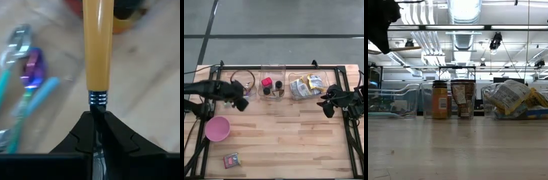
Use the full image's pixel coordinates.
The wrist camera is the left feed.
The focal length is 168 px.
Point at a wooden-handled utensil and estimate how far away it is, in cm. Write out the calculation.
Pixel: (98, 40)
Edge pixels: (85, 49), (111, 49)
Size in pixels = 111 - 85 = 26 px
Actual size ~ 1.4 cm
Depth = focal length * actual size / size in pixels = 168 * 1.4 / 26 = 9.0 cm
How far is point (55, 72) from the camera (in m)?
0.297
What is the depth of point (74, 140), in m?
0.067
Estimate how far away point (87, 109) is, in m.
0.291
